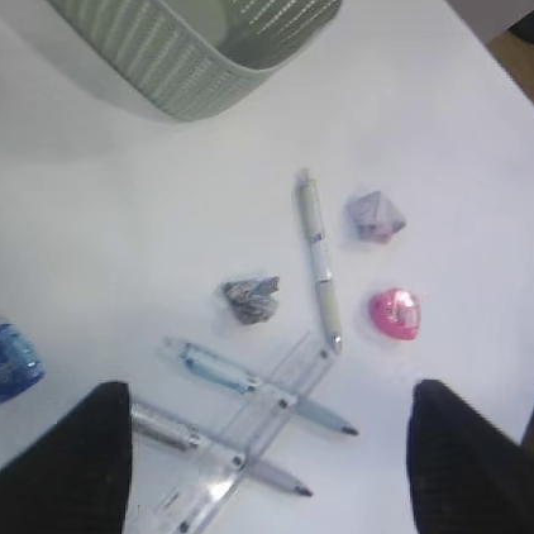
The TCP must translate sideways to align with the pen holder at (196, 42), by forty-one millimetres to the left.
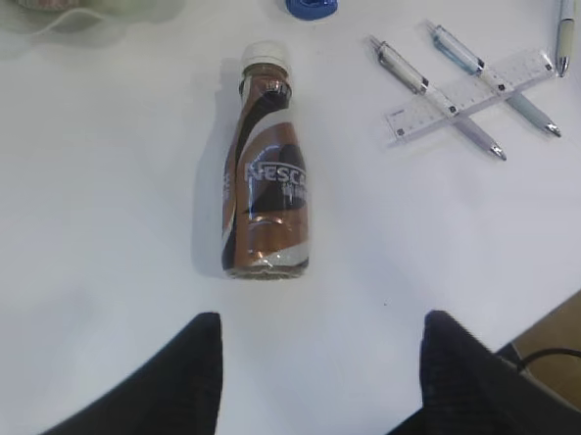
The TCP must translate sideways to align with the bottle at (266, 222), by thirty-three millimetres to the left.
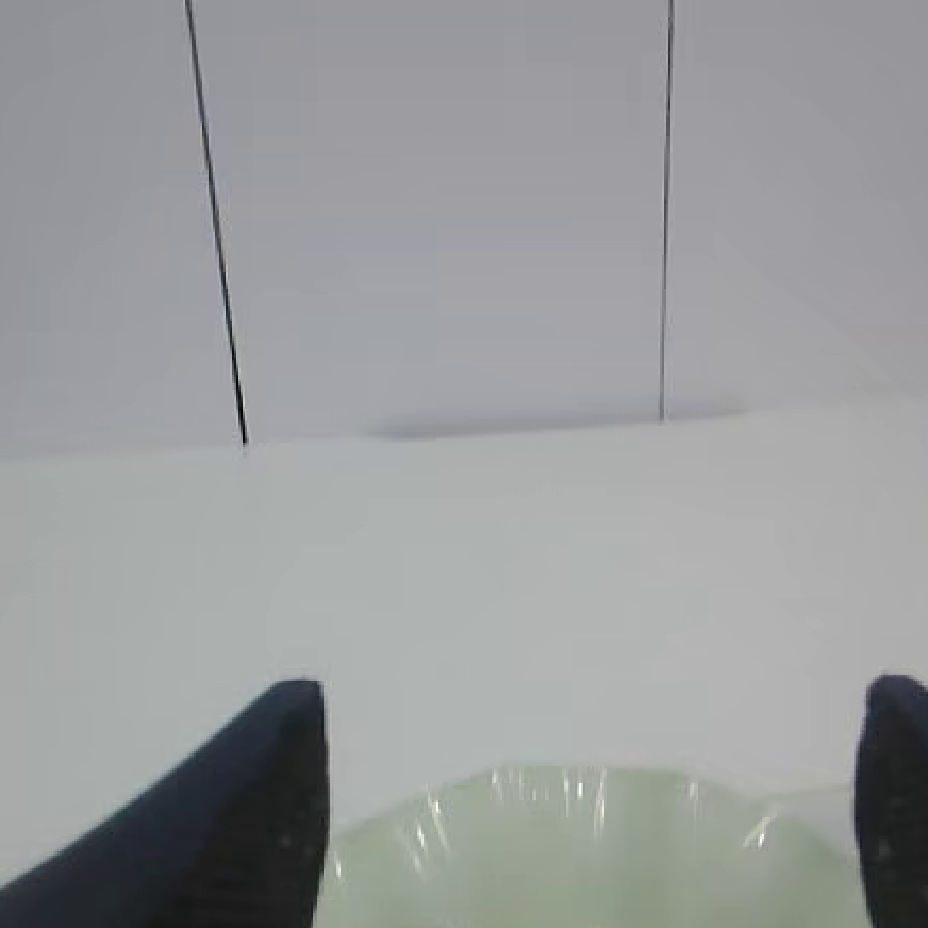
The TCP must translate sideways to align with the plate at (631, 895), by eighteen millimetres to the right.
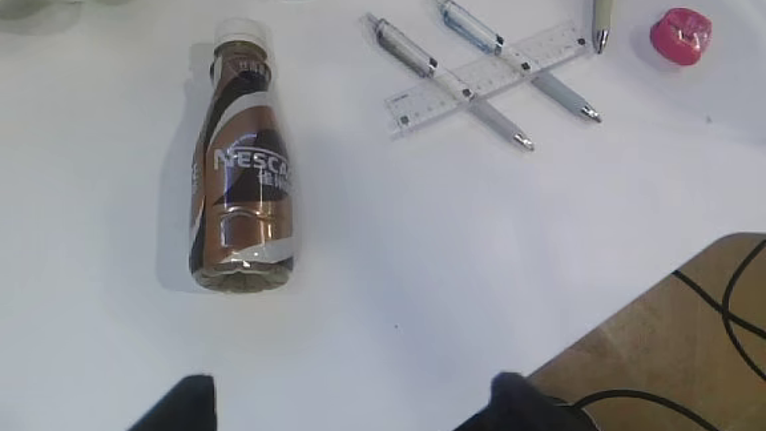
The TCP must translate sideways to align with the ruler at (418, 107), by forty-seven millimetres to the right.
